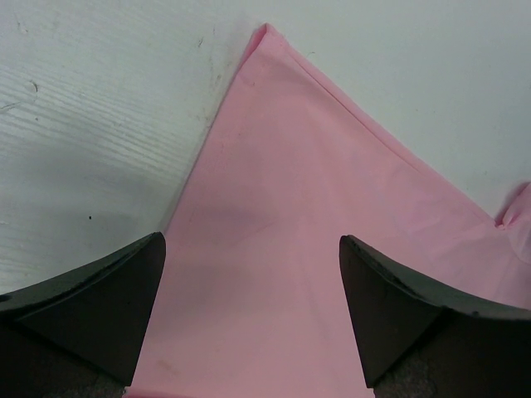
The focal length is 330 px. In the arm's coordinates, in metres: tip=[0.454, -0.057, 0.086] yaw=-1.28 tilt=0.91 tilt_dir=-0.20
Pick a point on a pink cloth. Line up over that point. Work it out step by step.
Pink cloth: pixel (332, 215)
Where the gripper would land: (201, 219)
Error right in the picture: about 0.109 m
Error up in the picture: about -0.005 m
Picture right, in the arm's axes = (cos(yaw), sin(yaw)) = (cos(-1.28), sin(-1.28)) = (0.287, -0.958)
Picture up, in the arm's axes = (-sin(yaw), cos(yaw)) = (0.958, 0.287)
Move = error right * picture right + error up * picture up = 0.109 * (0.287, -0.958) + (-0.005) * (0.958, 0.287) = (0.026, -0.106) m
Target = tip + move = (0.454, -0.057) + (0.026, -0.106) = (0.480, -0.163) m
Distance to move = sqrt(0.026^2 + (-0.106)^2) = 0.109 m
Lined up to begin with (within 0.02 m)? 0.109 >= 0.02, so no
